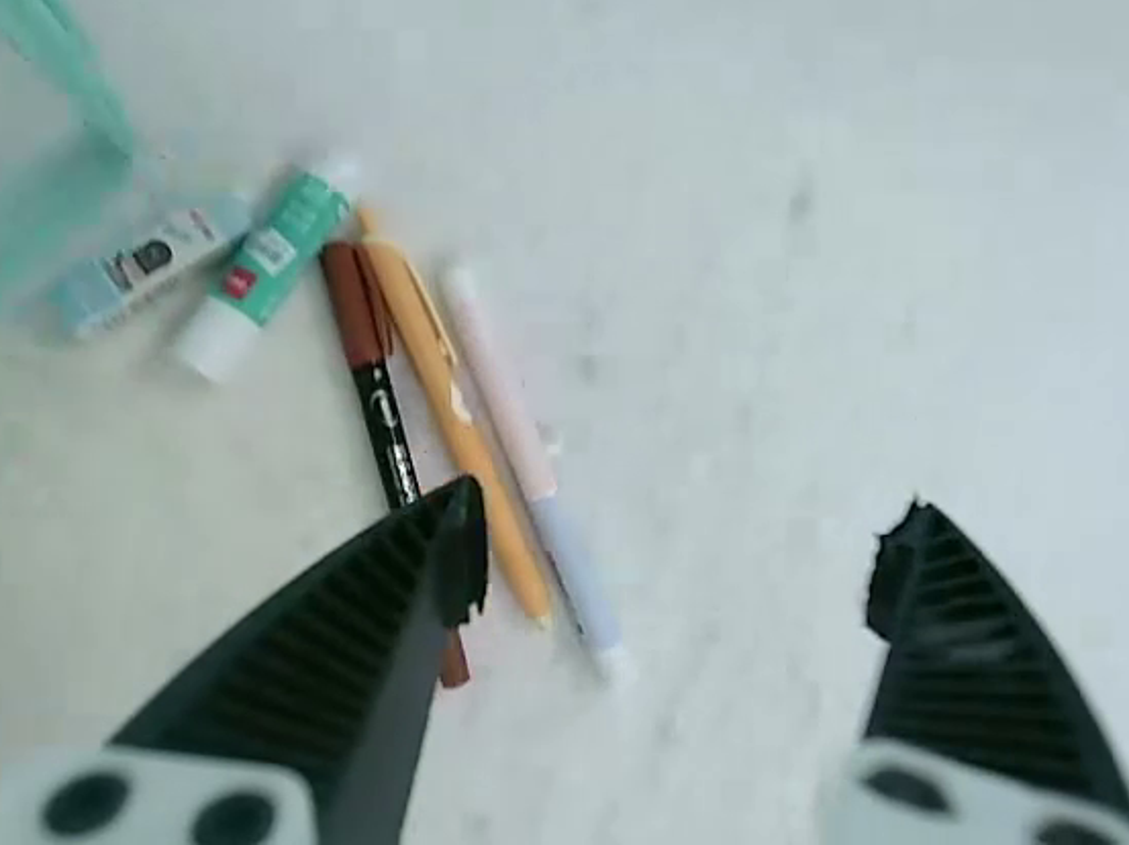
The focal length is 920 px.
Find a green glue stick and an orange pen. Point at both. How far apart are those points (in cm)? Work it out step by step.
Green glue stick: pixel (260, 278), depth ~ 27.0 cm
Orange pen: pixel (413, 313), depth ~ 29.0 cm
Difference across the image ~ 4.3 cm
Depth difference = 29.0 - 27.0 = 2.0 cm
Total distance = sqrt(difference across the image**2 + depth difference**2) = sqrt(4.3**2 + 2.0**2) = 4.7 cm
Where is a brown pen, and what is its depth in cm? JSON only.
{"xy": [354, 292], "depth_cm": 28.4}
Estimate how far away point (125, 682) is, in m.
0.263
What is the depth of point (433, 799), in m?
0.272
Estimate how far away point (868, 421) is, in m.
0.313
